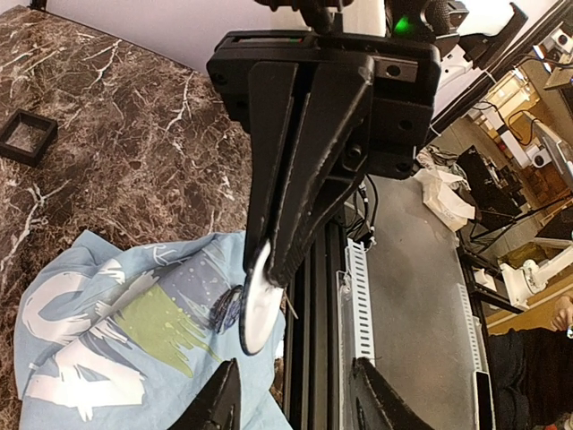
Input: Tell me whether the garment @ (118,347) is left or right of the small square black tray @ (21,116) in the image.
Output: Right
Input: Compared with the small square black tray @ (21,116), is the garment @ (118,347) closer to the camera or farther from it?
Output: Closer
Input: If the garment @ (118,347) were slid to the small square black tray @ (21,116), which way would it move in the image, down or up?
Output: Up
